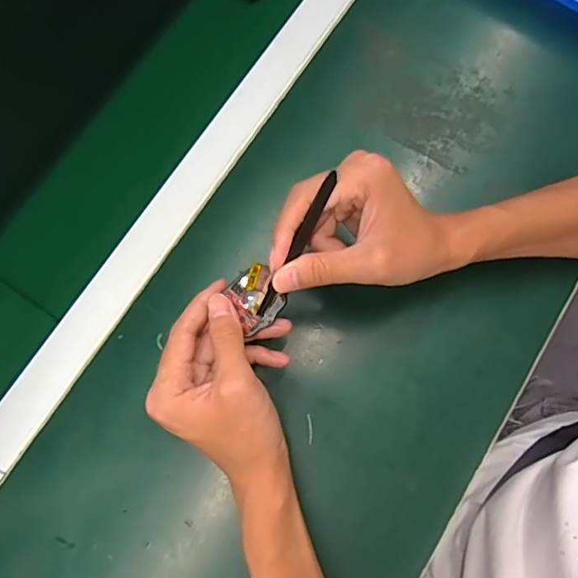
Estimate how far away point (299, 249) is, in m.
0.31
